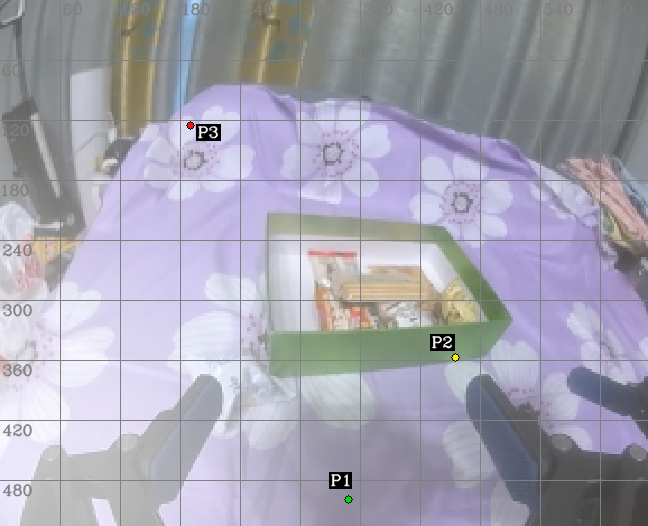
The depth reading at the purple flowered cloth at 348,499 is 0.194 metres.
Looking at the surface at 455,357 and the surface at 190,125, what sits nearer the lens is the surface at 455,357.
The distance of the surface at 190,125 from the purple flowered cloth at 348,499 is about 0.692 metres.
